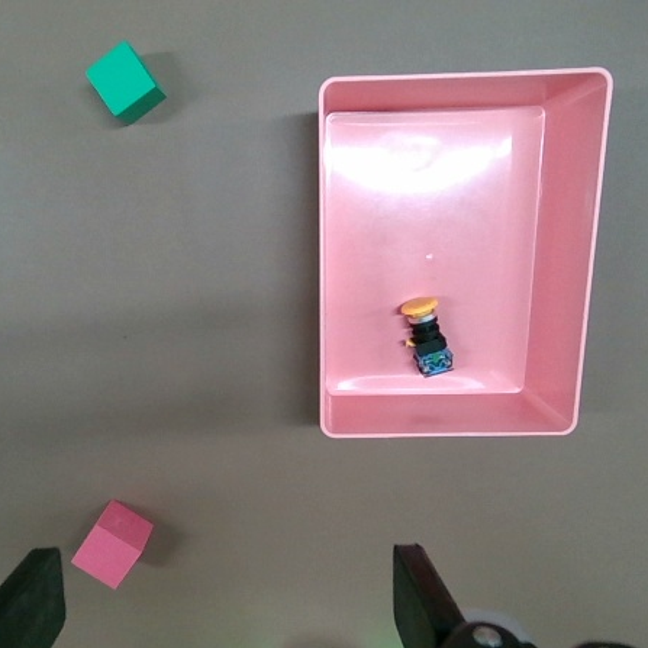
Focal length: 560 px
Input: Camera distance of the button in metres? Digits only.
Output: 0.586
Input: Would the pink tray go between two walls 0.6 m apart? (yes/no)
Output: yes
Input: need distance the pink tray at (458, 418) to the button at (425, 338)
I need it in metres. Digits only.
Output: 0.088
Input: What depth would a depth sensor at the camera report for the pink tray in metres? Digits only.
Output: 0.569
